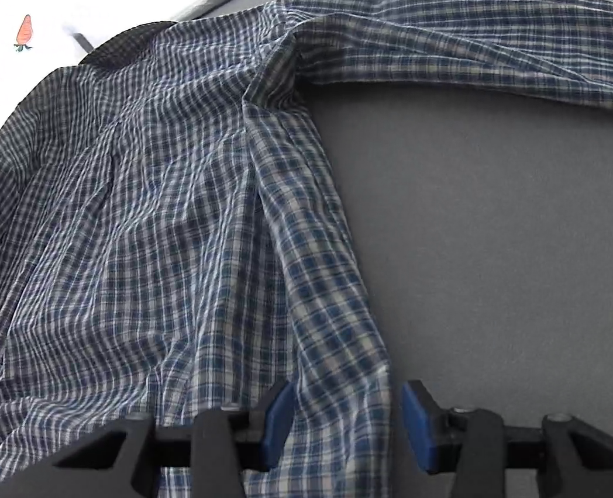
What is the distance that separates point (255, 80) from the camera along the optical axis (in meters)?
0.261

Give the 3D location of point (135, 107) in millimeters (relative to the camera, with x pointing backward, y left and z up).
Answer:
(-427, 185, 153)

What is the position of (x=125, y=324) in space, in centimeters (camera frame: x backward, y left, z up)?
(-25.2, 11.3, -4.5)

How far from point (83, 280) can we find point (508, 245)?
284 mm

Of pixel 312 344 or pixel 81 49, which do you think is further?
pixel 81 49

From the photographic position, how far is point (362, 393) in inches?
6.77

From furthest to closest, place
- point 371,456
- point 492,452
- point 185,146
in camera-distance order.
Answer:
point 185,146
point 371,456
point 492,452

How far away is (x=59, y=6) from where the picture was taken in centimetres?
47.5

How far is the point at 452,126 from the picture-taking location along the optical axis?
9.39 inches

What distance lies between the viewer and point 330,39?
0.275 meters

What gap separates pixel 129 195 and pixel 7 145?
246 mm

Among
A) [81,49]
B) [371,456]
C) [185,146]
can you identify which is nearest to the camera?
[371,456]

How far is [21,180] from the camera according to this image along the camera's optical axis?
44.1cm

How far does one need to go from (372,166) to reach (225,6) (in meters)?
0.426

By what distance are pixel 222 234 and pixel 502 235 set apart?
0.151m

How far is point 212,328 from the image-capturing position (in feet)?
0.670

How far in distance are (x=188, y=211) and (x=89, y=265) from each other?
10.6cm

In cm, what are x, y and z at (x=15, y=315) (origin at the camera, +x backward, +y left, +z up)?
(-29.5, 23.9, -4.8)

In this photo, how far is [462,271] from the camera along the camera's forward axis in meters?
0.193

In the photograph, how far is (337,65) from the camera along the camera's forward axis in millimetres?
279

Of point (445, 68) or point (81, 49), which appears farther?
point (81, 49)

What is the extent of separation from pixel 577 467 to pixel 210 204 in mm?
253
